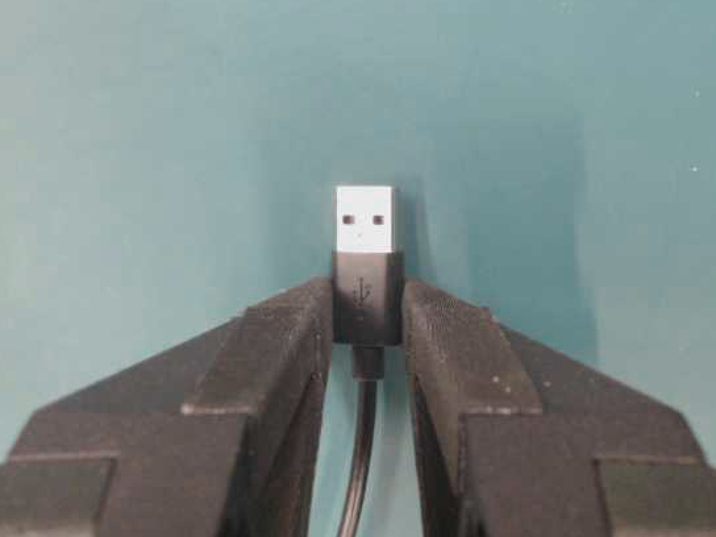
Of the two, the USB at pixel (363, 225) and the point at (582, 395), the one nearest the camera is the point at (582, 395).
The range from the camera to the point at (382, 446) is 16.2 cm.
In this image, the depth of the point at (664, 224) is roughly 15.5 cm.
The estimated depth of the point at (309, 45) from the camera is 15.2 cm.
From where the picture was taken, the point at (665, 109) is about 15.2 cm away.
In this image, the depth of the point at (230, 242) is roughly 15.8 cm.
